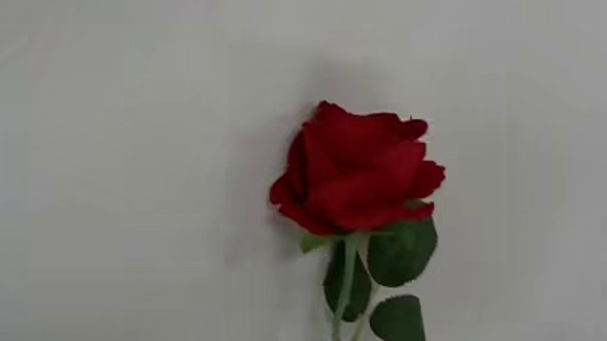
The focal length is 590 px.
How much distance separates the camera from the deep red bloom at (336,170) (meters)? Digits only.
0.293

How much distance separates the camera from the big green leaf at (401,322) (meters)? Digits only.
0.359

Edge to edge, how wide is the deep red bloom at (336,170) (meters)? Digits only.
0.080

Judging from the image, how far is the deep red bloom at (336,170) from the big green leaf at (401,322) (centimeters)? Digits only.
11.9

